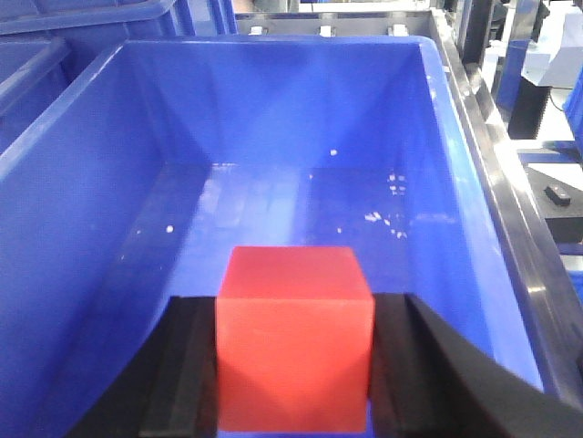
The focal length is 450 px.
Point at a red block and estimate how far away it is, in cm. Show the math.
Position in the image: (294, 338)
Edge pixels: (216, 339), (372, 339)
Span in pixels = 372 - 216 = 156 px
True span ≈ 3.6 cm
Depth = focal length · true span / span in pixels = 450 · 3.6 / 156 = 10.4 cm
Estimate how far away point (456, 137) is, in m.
0.347
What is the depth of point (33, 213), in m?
0.364
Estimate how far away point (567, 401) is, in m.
0.355
